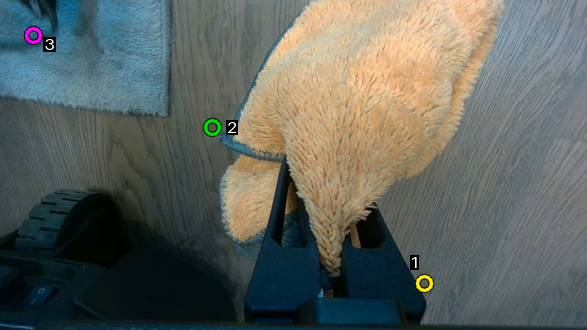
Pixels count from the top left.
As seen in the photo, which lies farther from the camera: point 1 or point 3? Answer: point 1
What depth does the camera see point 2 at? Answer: roughly 43 cm
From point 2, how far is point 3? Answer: roughly 24 cm
